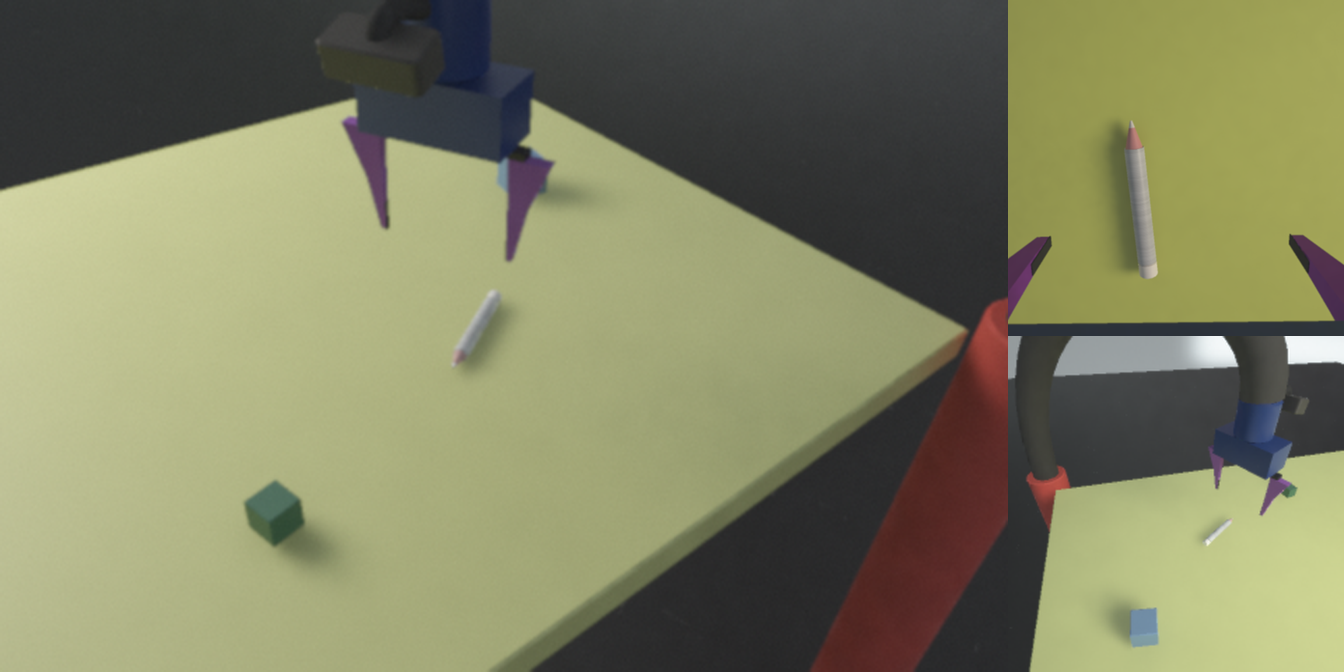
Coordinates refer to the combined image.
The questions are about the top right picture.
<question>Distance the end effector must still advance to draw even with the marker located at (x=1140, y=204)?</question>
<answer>7.5 cm</answer>
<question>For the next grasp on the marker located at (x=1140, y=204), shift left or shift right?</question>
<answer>left</answer>
